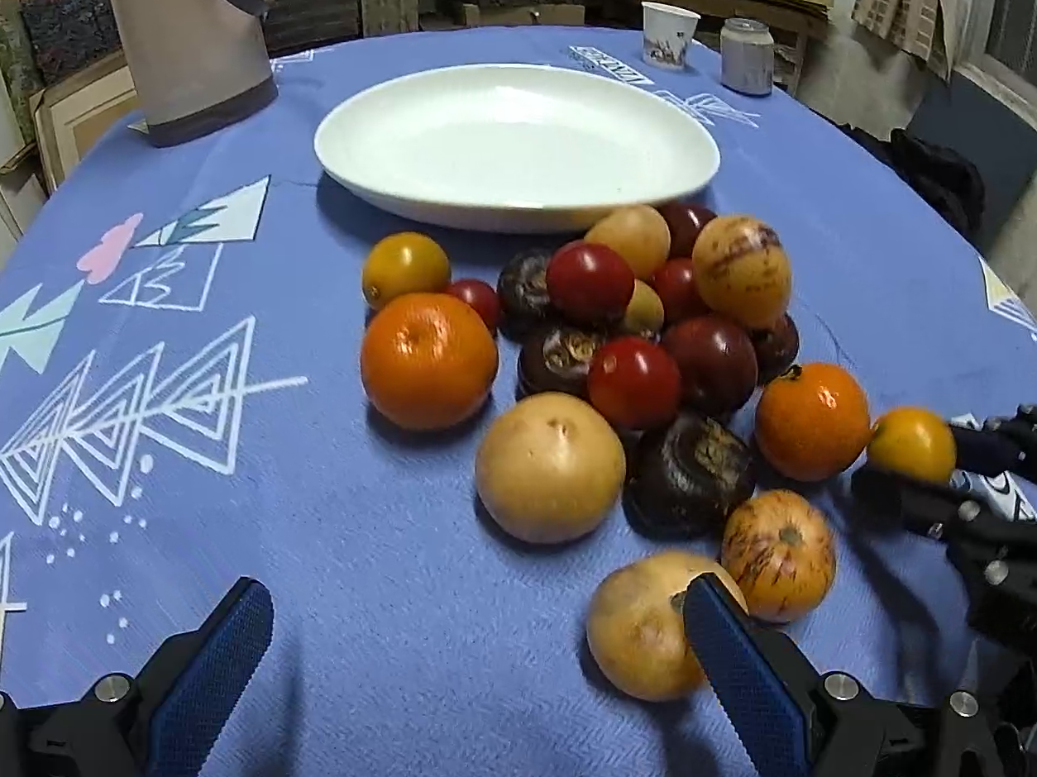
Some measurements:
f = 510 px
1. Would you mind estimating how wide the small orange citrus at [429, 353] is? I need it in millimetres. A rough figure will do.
approximately 45 millimeters
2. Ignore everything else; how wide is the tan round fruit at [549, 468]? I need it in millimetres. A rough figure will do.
approximately 43 millimeters
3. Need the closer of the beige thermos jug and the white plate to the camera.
the white plate
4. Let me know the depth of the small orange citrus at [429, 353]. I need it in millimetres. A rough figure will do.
approximately 159 millimeters
